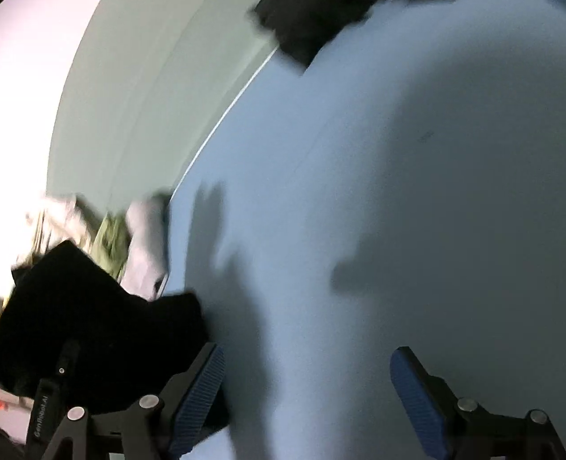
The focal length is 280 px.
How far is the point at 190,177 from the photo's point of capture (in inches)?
22.23

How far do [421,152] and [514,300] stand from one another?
0.348 ft

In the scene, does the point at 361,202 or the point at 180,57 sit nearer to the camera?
the point at 361,202

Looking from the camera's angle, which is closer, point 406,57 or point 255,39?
point 406,57

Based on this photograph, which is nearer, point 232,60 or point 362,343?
point 362,343

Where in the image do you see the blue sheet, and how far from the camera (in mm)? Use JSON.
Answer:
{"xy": [458, 185], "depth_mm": 131}

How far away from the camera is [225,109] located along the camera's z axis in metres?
0.49

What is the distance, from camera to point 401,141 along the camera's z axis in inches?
6.76

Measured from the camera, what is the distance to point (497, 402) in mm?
82

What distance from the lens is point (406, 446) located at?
4.23 inches

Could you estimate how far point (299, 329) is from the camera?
0.669ft

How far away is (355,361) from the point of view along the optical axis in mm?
156

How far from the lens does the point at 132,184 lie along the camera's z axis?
58.3 cm

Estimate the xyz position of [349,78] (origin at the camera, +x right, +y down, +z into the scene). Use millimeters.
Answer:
(63, -156, 242)

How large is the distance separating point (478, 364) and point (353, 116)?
0.21m

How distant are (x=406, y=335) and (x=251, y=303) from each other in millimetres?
164

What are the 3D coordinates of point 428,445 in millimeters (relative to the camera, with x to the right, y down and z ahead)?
(43, 63, 54)

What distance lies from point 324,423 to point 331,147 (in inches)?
8.79
